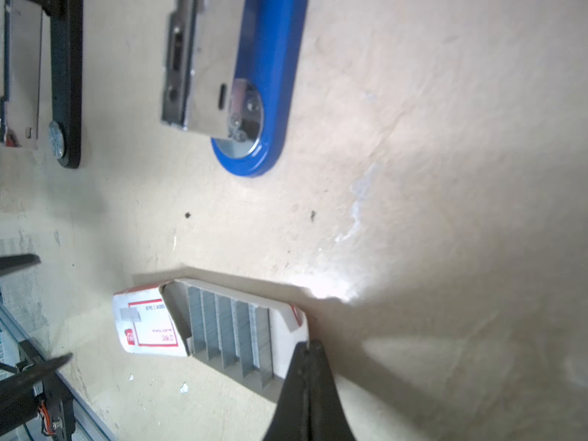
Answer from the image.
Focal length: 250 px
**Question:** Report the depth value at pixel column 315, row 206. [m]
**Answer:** 0.097 m.

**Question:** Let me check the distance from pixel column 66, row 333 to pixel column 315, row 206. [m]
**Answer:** approx 0.365 m

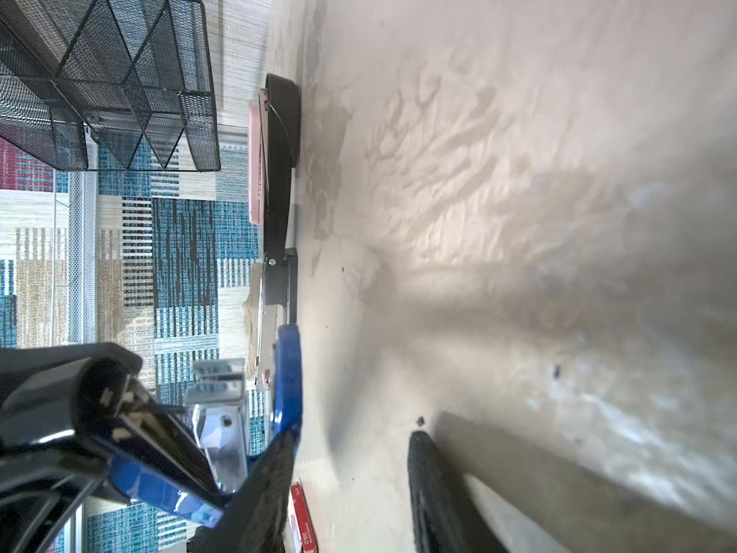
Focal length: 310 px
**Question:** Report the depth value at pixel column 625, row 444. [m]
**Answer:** 0.052 m.

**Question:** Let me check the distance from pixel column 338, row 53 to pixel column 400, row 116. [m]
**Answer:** approx 0.087 m

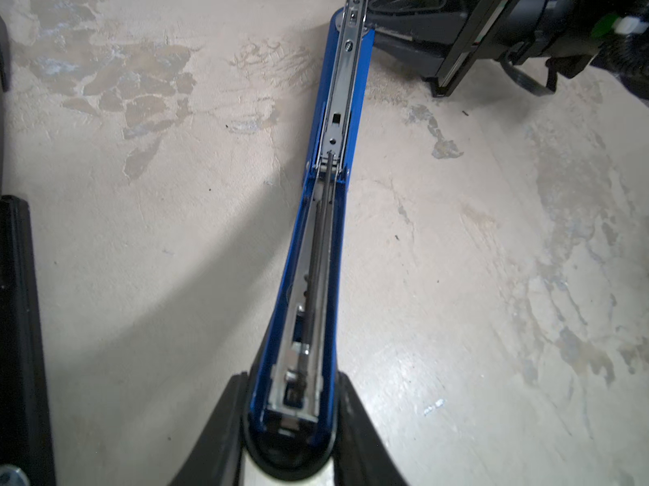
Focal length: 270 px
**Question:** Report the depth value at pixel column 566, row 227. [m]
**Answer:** 0.269 m.

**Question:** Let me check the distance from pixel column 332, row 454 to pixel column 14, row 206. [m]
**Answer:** approx 0.186 m

